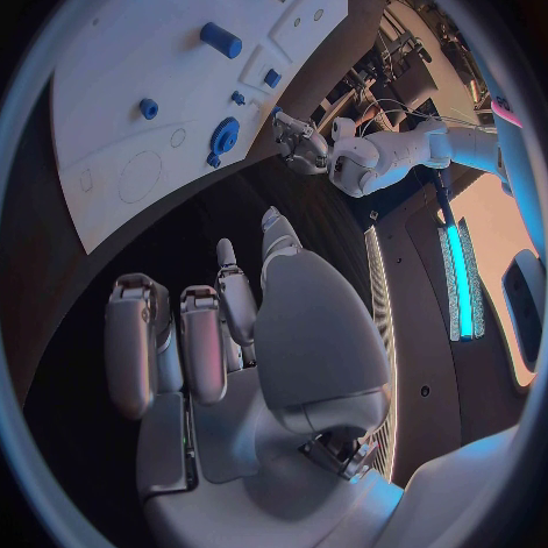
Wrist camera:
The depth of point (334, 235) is 1.582 metres.
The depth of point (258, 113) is 0.264 metres.
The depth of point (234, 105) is 0.190 metres.
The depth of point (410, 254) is 1.611 metres.
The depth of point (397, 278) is 1.585 metres.
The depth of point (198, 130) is 0.172 metres.
